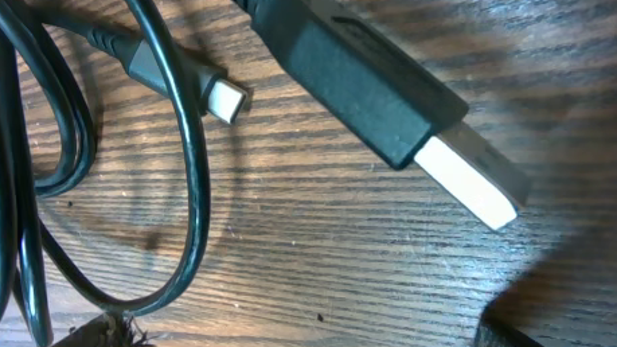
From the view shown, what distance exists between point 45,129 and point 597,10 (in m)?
0.16

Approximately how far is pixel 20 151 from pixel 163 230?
51 millimetres

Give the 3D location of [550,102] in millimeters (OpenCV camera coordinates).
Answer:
(38, -11, 69)

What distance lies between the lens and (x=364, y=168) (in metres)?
0.09

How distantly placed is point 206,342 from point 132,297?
37 mm

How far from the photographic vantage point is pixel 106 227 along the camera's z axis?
0.16 meters

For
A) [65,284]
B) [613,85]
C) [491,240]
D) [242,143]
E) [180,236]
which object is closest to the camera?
[613,85]

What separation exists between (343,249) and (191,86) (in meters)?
0.05

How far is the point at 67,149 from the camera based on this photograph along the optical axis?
0.424 ft

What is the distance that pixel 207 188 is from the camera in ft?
0.35

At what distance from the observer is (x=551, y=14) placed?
0.209 feet

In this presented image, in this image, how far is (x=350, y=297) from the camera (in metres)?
0.11

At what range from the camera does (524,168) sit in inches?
2.96

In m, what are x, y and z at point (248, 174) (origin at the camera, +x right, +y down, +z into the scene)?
(-0.015, 0.000, 0.109)

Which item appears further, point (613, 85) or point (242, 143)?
point (242, 143)

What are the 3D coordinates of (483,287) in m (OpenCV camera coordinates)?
(0.036, 0.024, 0.090)

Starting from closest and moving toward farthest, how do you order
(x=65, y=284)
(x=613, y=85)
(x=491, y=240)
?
(x=613, y=85) < (x=491, y=240) < (x=65, y=284)

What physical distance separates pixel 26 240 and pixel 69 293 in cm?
11.7

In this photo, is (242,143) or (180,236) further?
(180,236)

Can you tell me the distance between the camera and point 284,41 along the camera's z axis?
7.2 cm

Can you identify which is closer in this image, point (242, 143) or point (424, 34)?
point (424, 34)

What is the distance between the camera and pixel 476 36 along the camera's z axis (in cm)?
7.0

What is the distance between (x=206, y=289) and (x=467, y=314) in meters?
0.08
